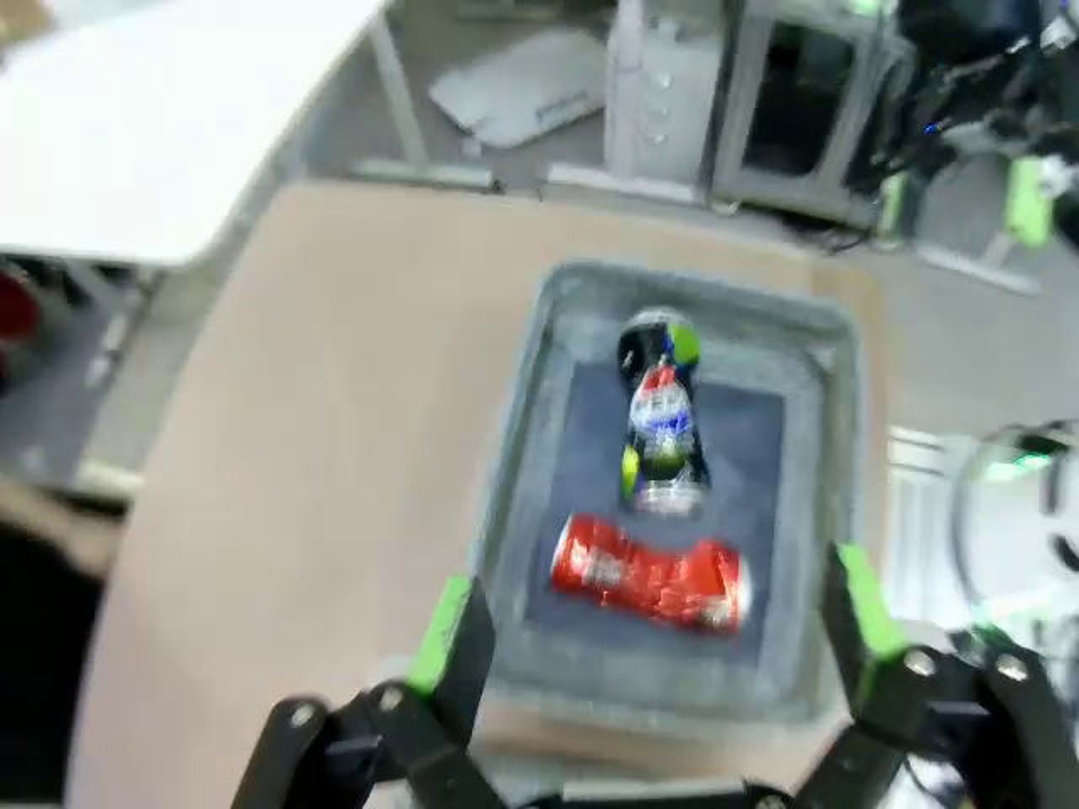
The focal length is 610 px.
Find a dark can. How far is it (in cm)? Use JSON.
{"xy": [665, 471], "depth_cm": 37.9}
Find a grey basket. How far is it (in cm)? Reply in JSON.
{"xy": [778, 403], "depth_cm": 43.6}
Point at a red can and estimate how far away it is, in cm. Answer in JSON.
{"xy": [698, 589], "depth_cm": 34.7}
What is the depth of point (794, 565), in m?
0.387
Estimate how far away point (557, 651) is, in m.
0.372
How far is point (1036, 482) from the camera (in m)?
0.421
